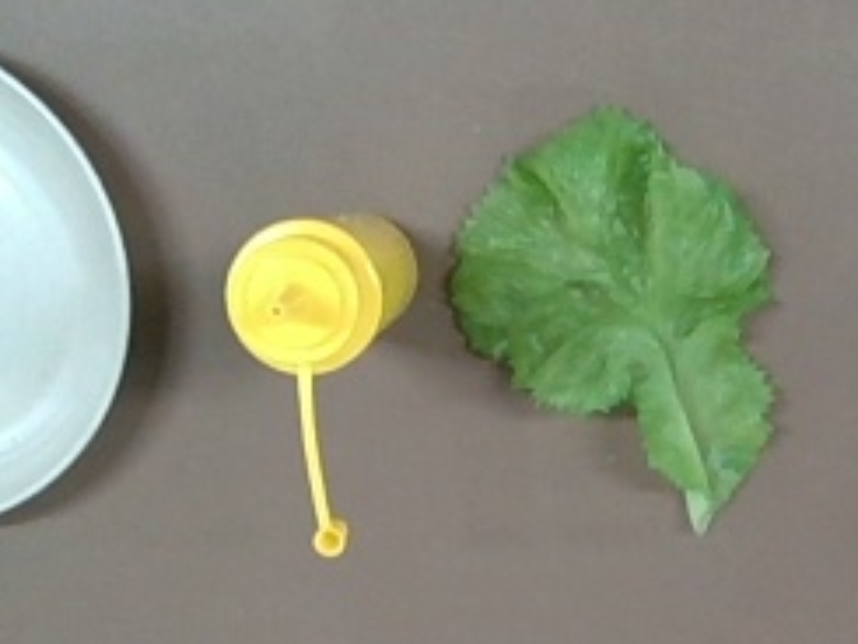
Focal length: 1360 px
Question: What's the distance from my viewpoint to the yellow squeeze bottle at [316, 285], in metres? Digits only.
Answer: 0.403

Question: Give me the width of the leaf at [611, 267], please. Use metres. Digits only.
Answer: 0.140

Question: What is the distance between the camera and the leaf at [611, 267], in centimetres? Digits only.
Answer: 53.7

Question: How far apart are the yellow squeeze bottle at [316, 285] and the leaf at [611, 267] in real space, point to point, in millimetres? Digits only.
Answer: 163

